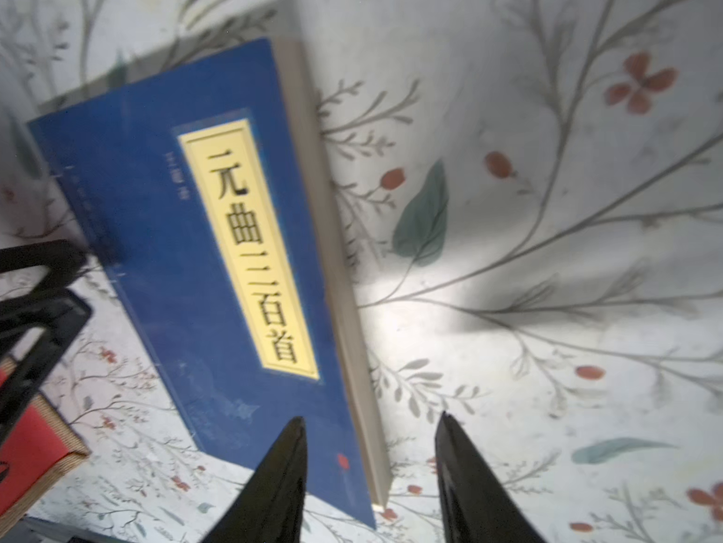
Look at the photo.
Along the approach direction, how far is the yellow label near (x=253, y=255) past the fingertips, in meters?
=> 0.039 meters.
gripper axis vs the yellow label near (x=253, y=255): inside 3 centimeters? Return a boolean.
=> False
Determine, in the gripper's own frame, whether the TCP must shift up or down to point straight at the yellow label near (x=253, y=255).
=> Up.
